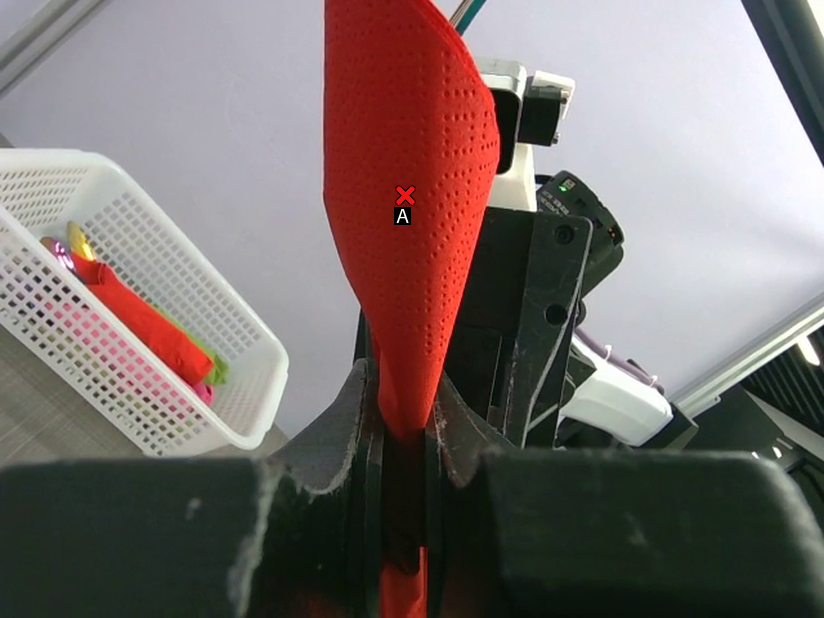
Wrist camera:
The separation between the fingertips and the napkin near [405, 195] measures 0.076 meters.
